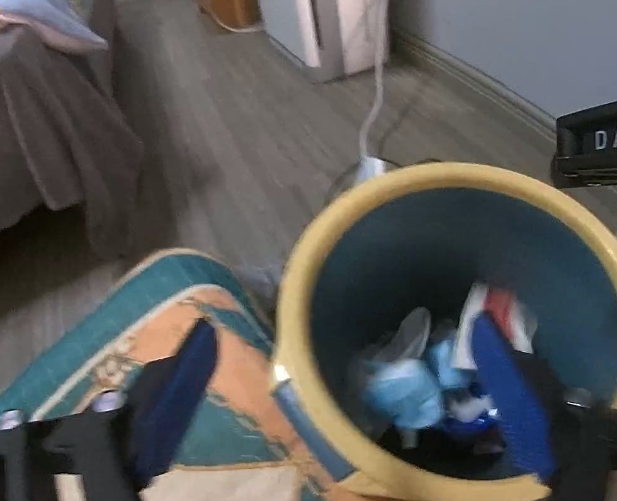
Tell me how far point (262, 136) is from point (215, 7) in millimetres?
836

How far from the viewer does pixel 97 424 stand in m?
0.068

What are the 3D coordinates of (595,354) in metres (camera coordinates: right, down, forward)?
(0.220, 0.087, 0.234)

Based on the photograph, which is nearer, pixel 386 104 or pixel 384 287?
pixel 384 287

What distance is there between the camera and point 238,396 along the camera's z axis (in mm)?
246

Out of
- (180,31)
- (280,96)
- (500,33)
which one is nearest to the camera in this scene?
(500,33)

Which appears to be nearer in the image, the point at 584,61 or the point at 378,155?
the point at 584,61

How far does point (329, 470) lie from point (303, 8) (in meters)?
0.897

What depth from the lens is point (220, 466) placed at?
0.219 meters

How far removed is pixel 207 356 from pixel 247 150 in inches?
29.64

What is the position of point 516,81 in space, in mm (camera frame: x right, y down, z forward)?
(418, -339, 649)

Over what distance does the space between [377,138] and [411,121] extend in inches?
3.79

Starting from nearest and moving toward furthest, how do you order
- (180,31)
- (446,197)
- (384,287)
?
(446,197) < (384,287) < (180,31)

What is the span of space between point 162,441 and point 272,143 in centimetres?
78.2

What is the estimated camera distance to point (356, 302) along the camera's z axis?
344 mm

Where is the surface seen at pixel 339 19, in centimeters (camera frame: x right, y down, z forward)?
(6.4, -55.6, 81.7)

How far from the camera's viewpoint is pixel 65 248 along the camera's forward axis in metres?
0.726

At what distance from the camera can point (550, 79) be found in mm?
564

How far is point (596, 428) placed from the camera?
0.059m

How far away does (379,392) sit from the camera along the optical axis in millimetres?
348

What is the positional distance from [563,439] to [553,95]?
735mm

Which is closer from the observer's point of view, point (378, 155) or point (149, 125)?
point (378, 155)

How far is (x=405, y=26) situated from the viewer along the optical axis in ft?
2.926
